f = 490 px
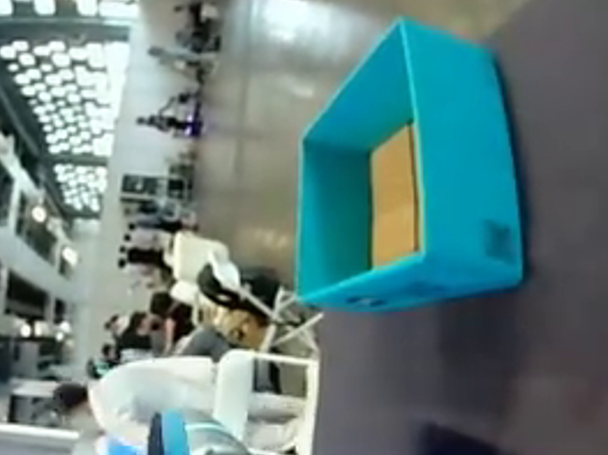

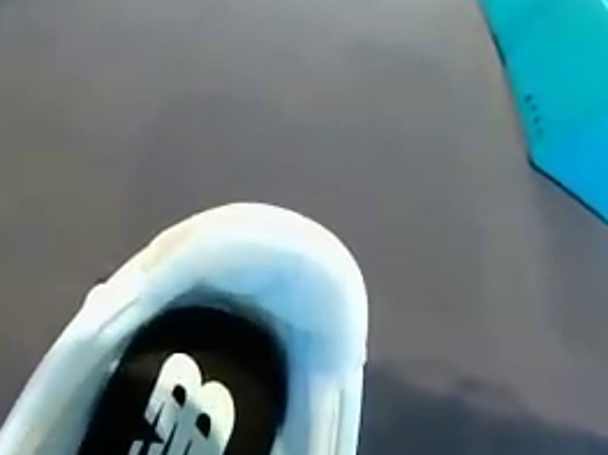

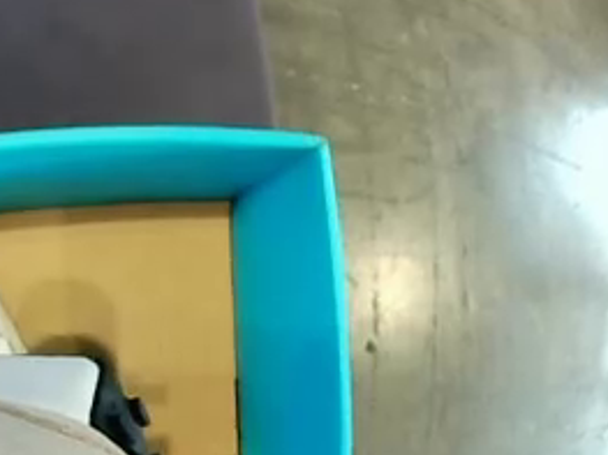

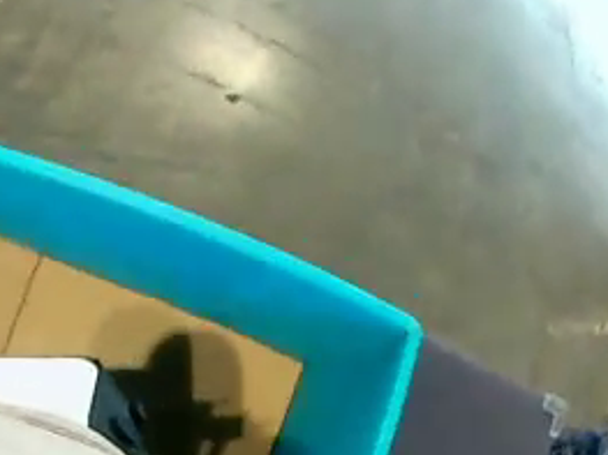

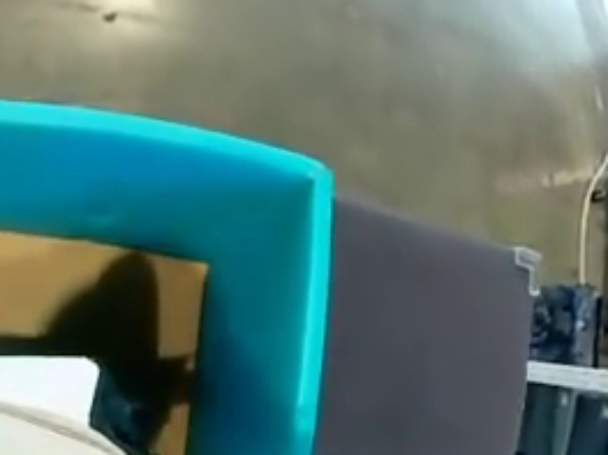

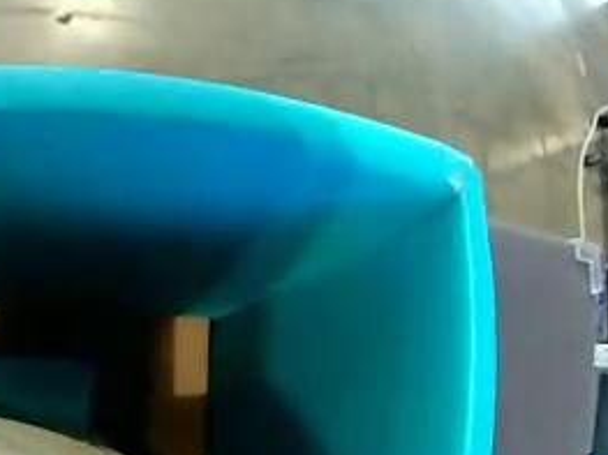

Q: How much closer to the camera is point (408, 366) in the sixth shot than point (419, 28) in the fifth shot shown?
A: 5.1 ft.
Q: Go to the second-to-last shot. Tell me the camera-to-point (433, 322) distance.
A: 1.2 ft.
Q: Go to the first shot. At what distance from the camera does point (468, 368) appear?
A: 1.8 ft.
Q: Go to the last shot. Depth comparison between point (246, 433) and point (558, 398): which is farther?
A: Point (558, 398).
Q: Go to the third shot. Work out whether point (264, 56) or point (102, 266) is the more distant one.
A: Point (264, 56).
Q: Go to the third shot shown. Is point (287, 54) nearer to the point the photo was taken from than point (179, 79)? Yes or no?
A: No.
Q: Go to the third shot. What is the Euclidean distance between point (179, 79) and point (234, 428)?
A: 1.0 ft.
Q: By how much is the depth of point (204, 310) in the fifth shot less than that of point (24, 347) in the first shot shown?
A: 21.2 ft.
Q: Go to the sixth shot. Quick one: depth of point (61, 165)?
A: 0.2 ft.
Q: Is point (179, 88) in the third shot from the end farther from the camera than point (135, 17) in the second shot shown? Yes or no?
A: Yes.
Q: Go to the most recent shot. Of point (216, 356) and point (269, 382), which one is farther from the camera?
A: Point (216, 356).
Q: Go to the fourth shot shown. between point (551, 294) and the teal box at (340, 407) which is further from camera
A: Point (551, 294).
